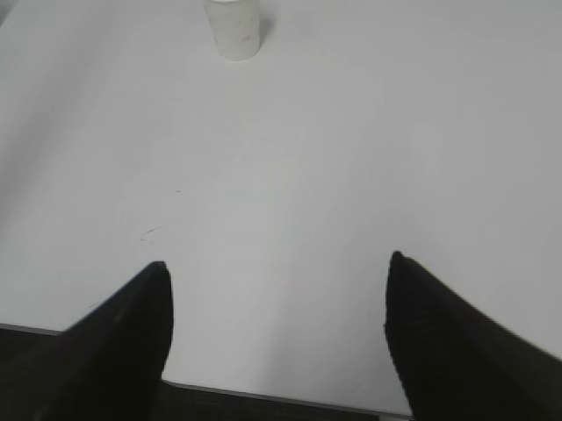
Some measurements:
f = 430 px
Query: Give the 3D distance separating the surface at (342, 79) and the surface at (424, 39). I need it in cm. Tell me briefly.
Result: 12.7 cm
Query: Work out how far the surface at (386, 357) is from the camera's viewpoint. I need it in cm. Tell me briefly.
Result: Somewhere near 32.1 cm.
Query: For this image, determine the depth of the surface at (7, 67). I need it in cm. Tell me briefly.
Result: It's about 52.2 cm away.
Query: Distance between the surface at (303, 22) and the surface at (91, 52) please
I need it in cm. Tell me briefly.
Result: Straight line: 26.7 cm.
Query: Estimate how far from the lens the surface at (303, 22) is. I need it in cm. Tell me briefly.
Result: Around 56.0 cm.
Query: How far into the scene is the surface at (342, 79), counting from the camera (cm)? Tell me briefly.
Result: About 49.7 cm.
